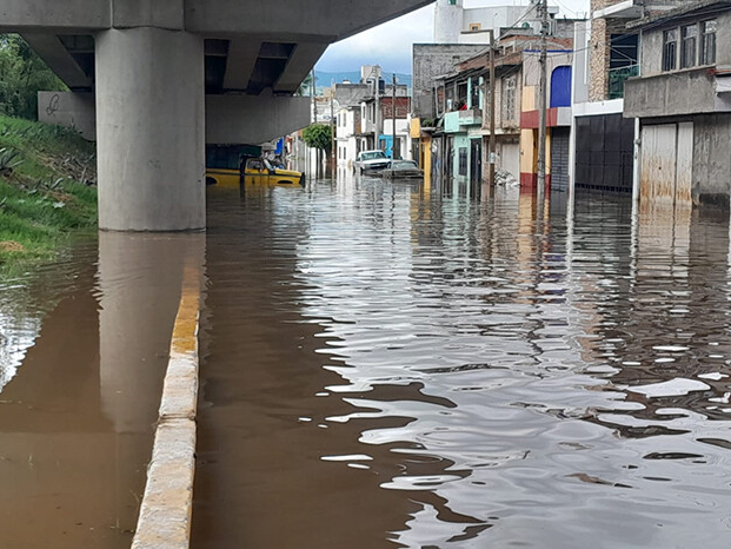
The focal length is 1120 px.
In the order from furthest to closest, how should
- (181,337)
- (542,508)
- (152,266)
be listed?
(152,266) → (181,337) → (542,508)

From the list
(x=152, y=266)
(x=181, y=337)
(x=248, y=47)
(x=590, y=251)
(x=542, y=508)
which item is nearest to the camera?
(x=542, y=508)

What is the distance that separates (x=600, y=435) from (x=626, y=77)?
3915 centimetres

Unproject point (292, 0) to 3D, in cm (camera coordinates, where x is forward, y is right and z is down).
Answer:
(2178, -143, -534)

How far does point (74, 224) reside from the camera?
21720 mm

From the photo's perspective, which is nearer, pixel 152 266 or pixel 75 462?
pixel 75 462

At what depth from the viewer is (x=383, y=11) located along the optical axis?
22.1 metres

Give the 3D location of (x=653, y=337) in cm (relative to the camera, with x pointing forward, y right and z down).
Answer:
(994, 256, 56)

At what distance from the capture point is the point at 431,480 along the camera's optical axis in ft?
18.9

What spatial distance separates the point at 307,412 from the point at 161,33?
1517cm

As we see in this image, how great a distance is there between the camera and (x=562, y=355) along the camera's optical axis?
9.07 metres

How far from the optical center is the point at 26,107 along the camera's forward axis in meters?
47.7

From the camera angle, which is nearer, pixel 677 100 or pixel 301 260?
pixel 301 260

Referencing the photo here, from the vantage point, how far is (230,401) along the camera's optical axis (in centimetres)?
745

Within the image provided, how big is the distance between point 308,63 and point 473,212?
697cm

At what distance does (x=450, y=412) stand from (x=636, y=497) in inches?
72.9

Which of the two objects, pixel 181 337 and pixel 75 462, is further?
pixel 181 337

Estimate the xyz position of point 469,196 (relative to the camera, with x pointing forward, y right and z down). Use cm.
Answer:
(4164, 386, -292)

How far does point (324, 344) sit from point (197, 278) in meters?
4.99

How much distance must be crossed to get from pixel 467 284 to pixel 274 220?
45.1 ft

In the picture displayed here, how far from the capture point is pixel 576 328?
10.4m

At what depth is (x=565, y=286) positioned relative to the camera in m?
13.7

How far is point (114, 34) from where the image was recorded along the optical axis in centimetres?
2075
